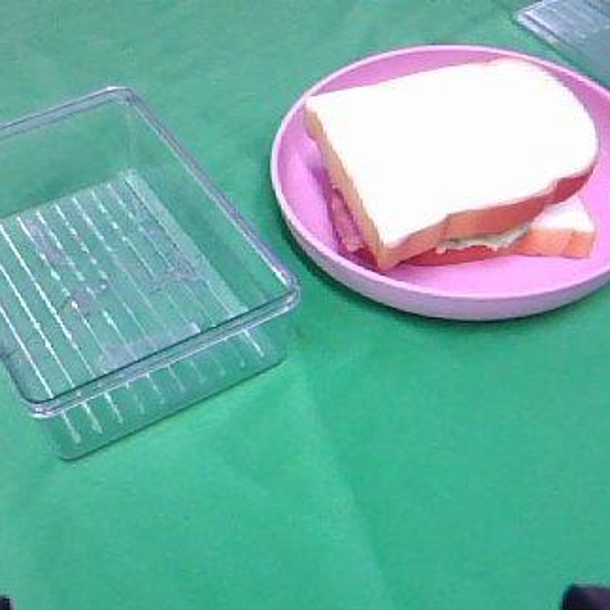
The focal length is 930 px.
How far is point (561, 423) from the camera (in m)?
0.434
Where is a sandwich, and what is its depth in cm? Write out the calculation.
Position in the image: (461, 161)
Endpoints: (325, 171), (597, 153)
Size in pixels = √((597 - 325)² + (171 - 153)²) = 273 px
Physical size ≈ 13.7 cm
Depth = focal length · physical size / size in pixels = 930 · 13.7 / 273 = 46.7 cm
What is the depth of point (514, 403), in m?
0.442
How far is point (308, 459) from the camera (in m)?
0.424
